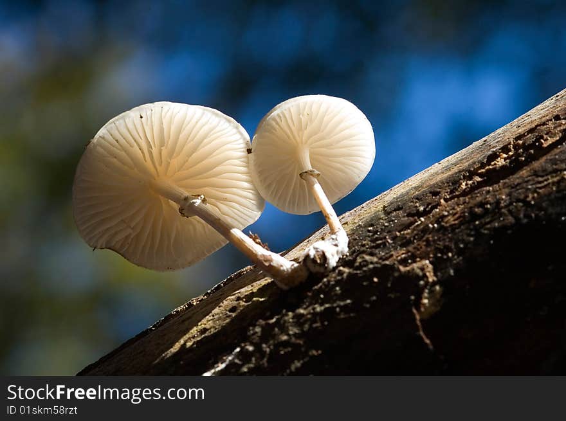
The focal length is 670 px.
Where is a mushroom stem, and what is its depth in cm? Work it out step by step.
Pixel: (234, 236)
Edges: (155, 180), (300, 282)
Size in the image = √((300 − 155)² + (282 − 180)²) = 177 px
Real size ≈ 4.1 cm
Distance from the camera = focal length × real size ÷ size in the image = 670 × 4.1 ÷ 177 = 15.5 cm
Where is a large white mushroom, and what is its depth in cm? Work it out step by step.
Pixel: (171, 185)
Edges: (82, 156), (304, 270)
Size in the image = √((304 − 82)² + (270 − 156)²) = 250 px
Real size ≈ 6.6 cm
Distance from the camera = focal length × real size ÷ size in the image = 670 × 6.6 ÷ 250 = 17.7 cm
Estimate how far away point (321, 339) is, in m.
0.128
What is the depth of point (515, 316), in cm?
11.9
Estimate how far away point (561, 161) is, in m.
0.129
